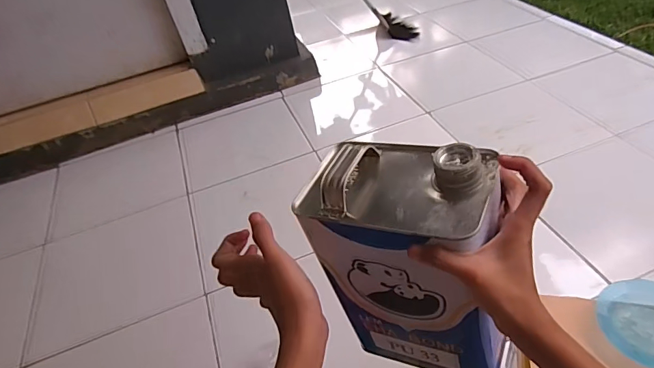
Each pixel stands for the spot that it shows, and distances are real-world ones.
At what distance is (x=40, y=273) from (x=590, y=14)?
2.494 meters

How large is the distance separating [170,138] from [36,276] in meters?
0.559

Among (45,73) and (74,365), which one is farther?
(45,73)

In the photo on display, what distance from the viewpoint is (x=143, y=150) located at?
1457 millimetres

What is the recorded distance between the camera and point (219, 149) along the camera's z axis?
1455 millimetres

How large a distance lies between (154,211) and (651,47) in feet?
6.801

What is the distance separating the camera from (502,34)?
1826 mm

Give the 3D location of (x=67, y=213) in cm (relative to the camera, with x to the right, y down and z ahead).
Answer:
(-72.8, 8.5, 130.3)

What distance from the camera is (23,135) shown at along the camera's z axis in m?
1.468

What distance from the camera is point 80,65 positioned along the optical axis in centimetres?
156.1

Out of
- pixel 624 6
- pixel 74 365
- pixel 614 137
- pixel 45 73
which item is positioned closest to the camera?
pixel 74 365

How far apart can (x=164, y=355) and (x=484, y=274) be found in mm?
794

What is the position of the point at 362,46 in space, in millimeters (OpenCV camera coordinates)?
(164, -609, 1967)

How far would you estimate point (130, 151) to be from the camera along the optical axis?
57.71 inches

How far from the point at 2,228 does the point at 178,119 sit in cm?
59.4

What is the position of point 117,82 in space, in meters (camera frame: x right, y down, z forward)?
(-0.694, -0.337, 1.550)

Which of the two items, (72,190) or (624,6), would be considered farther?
(624,6)

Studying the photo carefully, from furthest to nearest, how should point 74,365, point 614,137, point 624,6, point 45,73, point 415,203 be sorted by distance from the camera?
point 624,6
point 45,73
point 614,137
point 74,365
point 415,203

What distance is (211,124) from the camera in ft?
5.192

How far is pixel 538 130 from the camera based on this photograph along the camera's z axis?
130.4 cm

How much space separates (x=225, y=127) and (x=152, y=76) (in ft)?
0.968

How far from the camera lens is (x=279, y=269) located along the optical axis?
1.128 feet

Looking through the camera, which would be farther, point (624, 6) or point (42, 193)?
point (624, 6)
